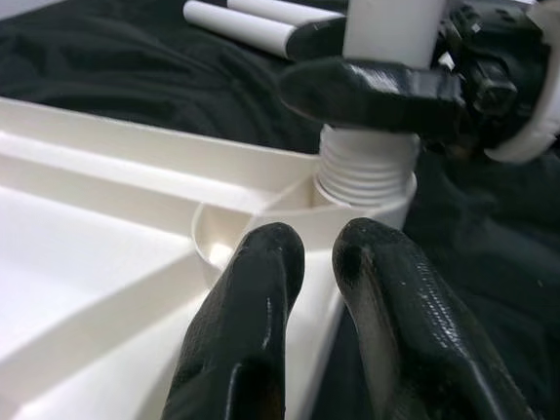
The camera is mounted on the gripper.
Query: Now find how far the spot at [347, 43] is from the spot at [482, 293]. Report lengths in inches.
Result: 6.7 inches
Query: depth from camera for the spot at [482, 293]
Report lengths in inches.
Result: 9.4 inches
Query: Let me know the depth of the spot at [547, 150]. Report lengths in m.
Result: 0.159 metres
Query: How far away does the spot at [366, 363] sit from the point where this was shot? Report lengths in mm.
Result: 76 millimetres
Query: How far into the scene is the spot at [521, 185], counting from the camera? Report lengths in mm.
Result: 295 millimetres
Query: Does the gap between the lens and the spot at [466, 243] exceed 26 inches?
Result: no
